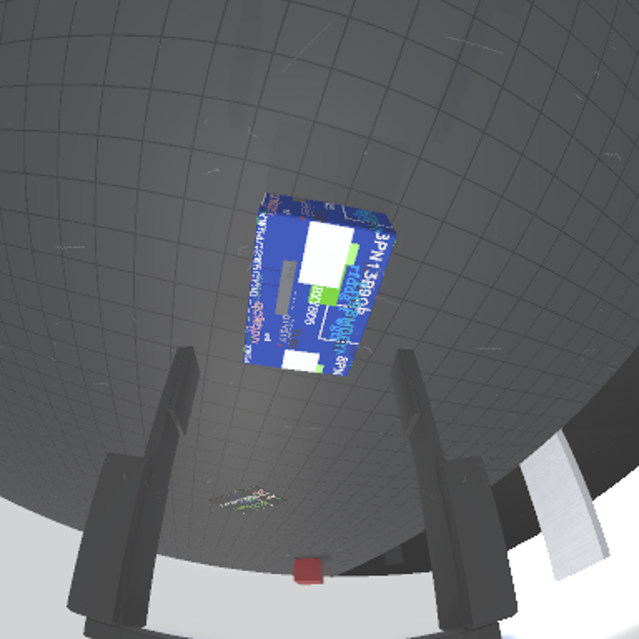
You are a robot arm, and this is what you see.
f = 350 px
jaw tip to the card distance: 314 mm
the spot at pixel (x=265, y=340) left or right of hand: left
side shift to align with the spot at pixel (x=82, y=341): left: 158 mm
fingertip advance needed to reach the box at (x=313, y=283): 37 mm
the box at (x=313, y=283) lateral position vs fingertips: right: 8 mm
